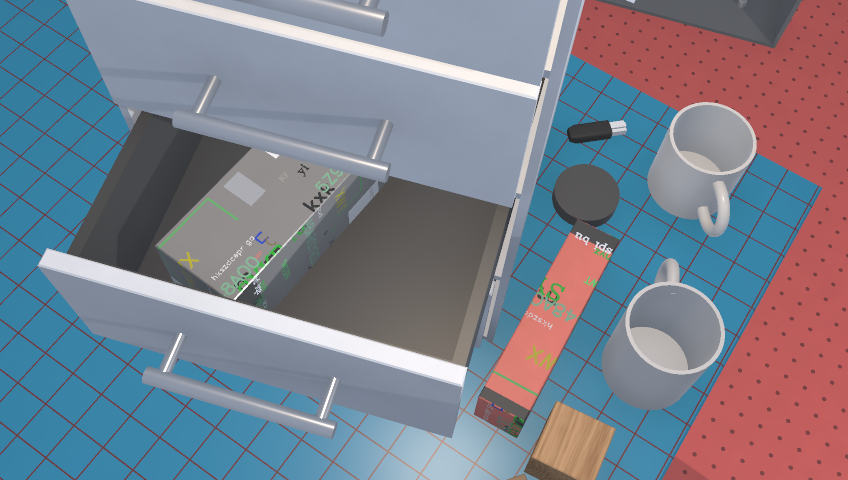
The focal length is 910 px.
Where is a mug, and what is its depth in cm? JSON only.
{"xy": [706, 148], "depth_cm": 83.8}
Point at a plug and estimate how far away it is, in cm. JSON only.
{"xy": [595, 131], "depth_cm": 84.9}
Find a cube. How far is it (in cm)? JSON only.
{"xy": [569, 446], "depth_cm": 67.5}
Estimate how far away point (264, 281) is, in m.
0.59
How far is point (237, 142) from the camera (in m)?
0.49
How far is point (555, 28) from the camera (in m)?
0.45
